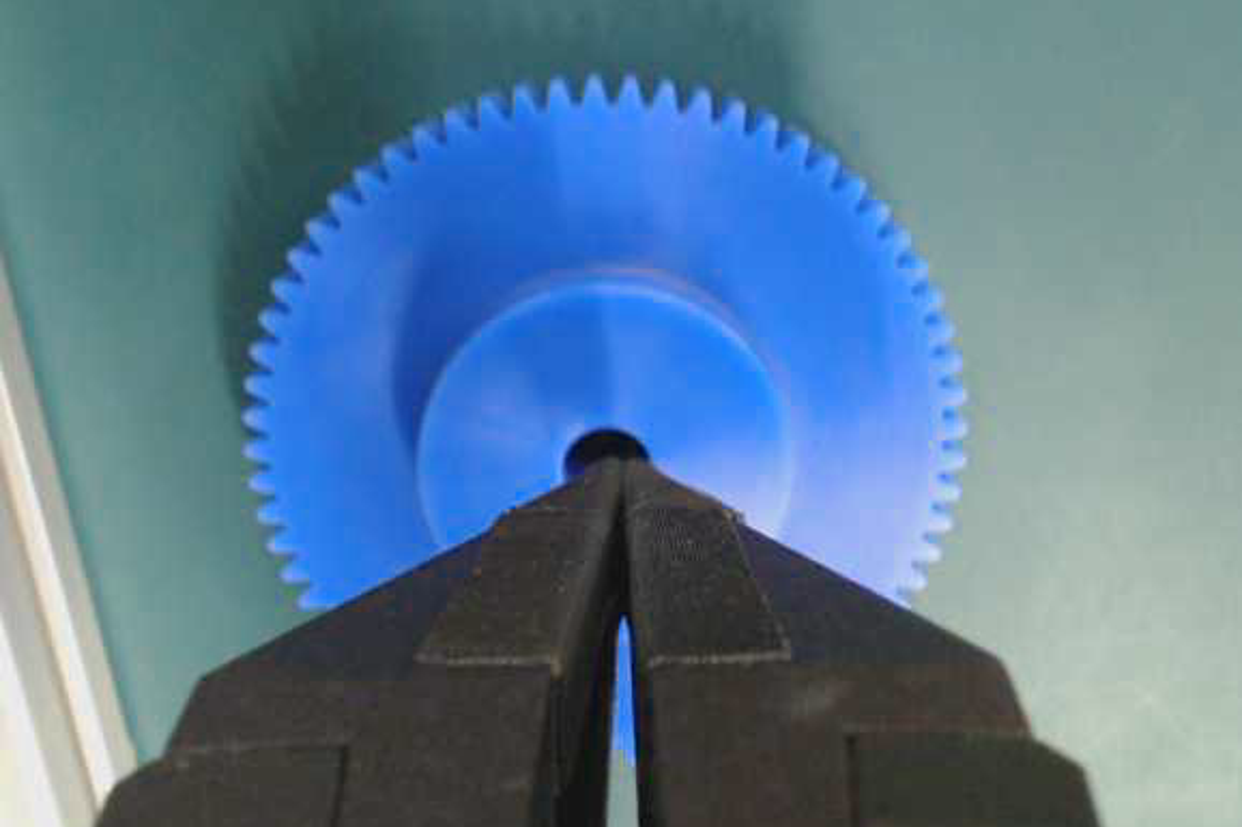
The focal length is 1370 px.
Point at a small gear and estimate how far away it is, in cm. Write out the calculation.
Location: (604, 355)
Edge pixels: (254, 344), (948, 338)
Size in pixels = √((948 − 254)² + (344 − 338)²) = 694 px
True size ≈ 9.8 cm
Distance = focal length × true size / size in pixels = 1370 × 9.8 / 694 = 19.3 cm
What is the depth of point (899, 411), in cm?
19.4
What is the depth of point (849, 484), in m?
0.197
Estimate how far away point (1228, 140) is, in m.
0.201
